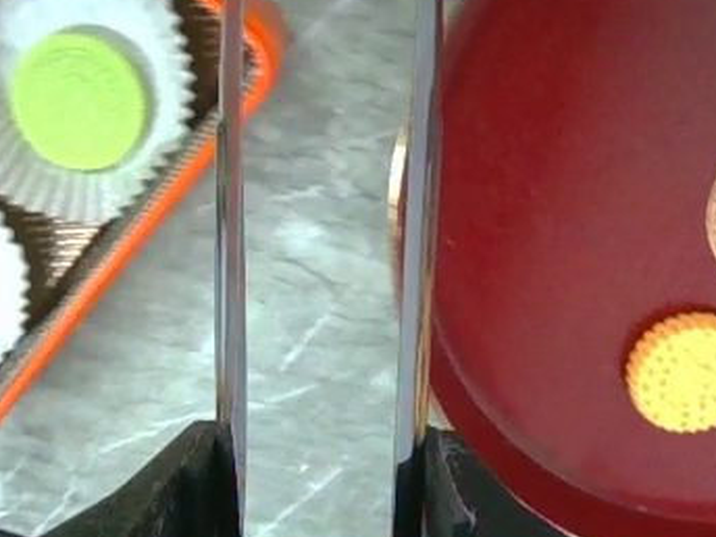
[request] point (623, 506) further than 0.2 metres from cam
[reply] Yep.
[request] What depth would a depth sensor at the camera report for the red plate seen at (631, 23) in metres?
[reply] It's roughly 0.30 metres from the lens.
[request] How far is point (683, 338) from where the picture was taken in metres?
[reply] It's about 0.33 metres away.
[request] camera to point (140, 80) distance pls
Measure in metres.
[reply] Roughly 0.30 metres.
[request] How far does the camera sit from point (9, 331) in metres?
[reply] Its depth is about 0.32 metres.
[request] camera to point (531, 257) distance pls
Measure in metres.
[reply] Depth: 0.33 metres.
[request] Tell me the distance between the red plate seen at (631, 23) and point (140, 80). Measure in metres.
[reply] My estimate is 0.16 metres.
